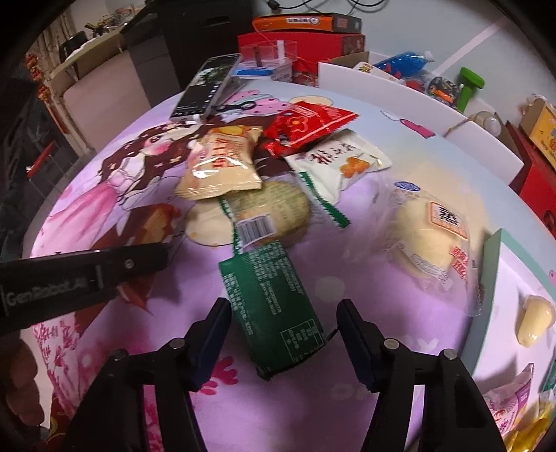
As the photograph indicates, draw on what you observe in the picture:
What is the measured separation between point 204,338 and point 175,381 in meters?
0.025

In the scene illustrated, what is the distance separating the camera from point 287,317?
10.9cm

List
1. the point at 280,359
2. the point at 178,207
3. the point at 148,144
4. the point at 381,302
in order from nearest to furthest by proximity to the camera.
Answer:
the point at 280,359 < the point at 381,302 < the point at 178,207 < the point at 148,144

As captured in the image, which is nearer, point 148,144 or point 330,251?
point 330,251

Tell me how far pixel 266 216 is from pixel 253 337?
0.078m

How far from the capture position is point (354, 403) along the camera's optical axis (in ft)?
0.329

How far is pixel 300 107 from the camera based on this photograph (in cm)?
17.3

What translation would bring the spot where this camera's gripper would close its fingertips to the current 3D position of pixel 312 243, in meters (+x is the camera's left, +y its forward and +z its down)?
(-0.021, 0.024, -0.038)

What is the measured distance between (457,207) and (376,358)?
0.190 m

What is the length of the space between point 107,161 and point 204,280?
0.289 metres

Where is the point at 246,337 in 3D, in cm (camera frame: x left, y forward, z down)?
(1.9, 10.7, 5.0)

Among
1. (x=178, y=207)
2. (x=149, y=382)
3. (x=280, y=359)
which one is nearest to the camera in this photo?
(x=149, y=382)

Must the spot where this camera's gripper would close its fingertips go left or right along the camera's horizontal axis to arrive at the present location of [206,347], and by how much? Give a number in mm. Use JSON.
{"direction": "left", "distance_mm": 31}

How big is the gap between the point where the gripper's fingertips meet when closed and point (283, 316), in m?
0.020

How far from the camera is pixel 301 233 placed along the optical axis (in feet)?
0.509

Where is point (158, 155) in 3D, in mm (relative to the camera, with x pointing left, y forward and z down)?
(153, 218, -111)

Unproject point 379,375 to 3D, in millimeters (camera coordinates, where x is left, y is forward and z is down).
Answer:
(-35, 61, 47)

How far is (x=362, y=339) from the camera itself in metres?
0.078

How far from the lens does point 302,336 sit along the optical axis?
105mm

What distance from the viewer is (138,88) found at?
49.6cm

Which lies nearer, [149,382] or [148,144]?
[149,382]

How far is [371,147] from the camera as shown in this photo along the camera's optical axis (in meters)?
0.182

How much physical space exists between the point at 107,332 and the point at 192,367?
13.7cm

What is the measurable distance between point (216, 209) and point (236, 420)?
159mm

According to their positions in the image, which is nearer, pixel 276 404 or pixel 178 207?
pixel 276 404

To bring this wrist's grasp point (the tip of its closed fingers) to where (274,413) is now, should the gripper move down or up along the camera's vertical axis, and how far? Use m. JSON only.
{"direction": "down", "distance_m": 0.067}

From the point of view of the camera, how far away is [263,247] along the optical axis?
0.419 feet
